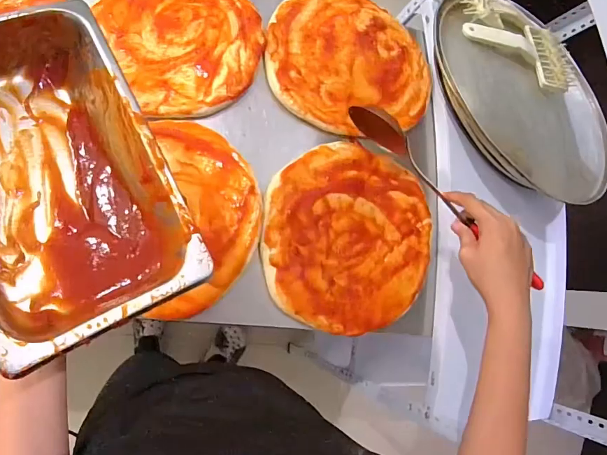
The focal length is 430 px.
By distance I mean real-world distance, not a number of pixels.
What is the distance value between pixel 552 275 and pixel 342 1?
1.751 feet

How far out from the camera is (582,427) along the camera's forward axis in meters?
0.515

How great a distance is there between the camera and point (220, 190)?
50.1cm

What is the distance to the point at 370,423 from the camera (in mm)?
1445

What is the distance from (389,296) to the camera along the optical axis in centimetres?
54.4

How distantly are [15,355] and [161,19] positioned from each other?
49.1 cm

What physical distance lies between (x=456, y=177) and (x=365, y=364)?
19.15 inches

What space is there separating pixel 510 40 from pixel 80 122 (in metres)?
0.584

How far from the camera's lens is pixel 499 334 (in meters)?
0.358

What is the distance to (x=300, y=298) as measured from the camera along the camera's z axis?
0.509m

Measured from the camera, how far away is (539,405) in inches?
23.28

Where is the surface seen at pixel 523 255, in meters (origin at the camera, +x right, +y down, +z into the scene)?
(0.217, 0.017, 0.383)

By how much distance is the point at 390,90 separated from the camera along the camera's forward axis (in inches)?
23.38

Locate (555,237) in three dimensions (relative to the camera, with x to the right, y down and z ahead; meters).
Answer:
(0.425, -0.007, 0.633)

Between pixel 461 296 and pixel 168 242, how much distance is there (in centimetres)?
41.0

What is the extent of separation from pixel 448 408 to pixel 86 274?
18.31 inches

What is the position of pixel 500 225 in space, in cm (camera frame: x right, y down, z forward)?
(19.0, -1.0, 38.5)

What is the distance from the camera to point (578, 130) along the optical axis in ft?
1.943
